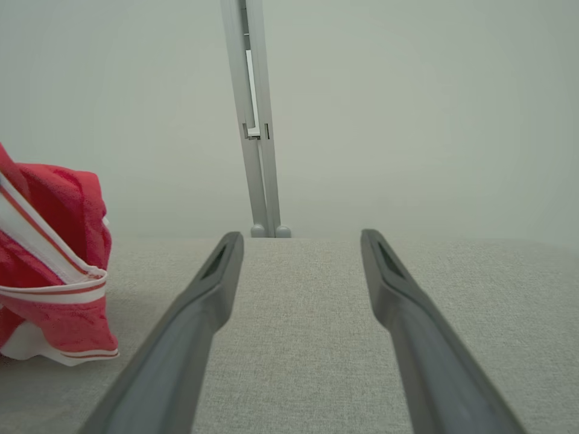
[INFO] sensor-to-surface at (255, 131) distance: 686 mm
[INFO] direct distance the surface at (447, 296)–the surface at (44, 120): 974 mm
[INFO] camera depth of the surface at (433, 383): 61 mm
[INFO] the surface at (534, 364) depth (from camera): 246 mm
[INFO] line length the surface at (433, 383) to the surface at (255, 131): 675 mm
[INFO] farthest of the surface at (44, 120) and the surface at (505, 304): the surface at (44, 120)
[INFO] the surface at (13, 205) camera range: 183 mm
